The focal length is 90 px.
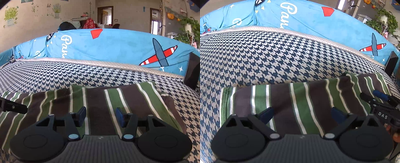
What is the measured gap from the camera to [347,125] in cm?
6.5

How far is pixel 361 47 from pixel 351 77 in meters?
0.30

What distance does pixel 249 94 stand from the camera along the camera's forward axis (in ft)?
0.52

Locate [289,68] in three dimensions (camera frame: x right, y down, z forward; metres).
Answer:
(-0.034, -0.046, 0.236)

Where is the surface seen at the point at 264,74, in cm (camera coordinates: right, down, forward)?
(-9.2, -2.9, 21.1)

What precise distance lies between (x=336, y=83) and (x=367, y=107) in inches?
4.07

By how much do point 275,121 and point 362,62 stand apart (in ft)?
1.34

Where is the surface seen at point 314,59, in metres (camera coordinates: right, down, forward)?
(0.037, -0.084, 0.275)

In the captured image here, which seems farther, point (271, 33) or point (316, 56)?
point (271, 33)

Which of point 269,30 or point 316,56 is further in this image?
point 269,30

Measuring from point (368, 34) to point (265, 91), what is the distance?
52.5 centimetres

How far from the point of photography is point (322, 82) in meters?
0.20

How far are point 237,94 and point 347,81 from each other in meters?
0.25

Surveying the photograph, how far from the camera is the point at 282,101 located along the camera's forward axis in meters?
0.17

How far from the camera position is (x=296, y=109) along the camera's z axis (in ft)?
0.54

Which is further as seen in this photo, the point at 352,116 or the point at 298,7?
the point at 298,7

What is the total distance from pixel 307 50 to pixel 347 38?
0.24m

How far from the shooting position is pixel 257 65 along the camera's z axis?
0.22 metres

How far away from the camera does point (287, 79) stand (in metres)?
0.22

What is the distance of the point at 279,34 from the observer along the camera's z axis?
13.16 inches

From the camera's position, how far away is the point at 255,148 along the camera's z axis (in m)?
0.04

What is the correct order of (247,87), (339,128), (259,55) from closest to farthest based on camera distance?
(339,128), (247,87), (259,55)

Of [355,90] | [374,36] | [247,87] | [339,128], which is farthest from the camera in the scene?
[374,36]
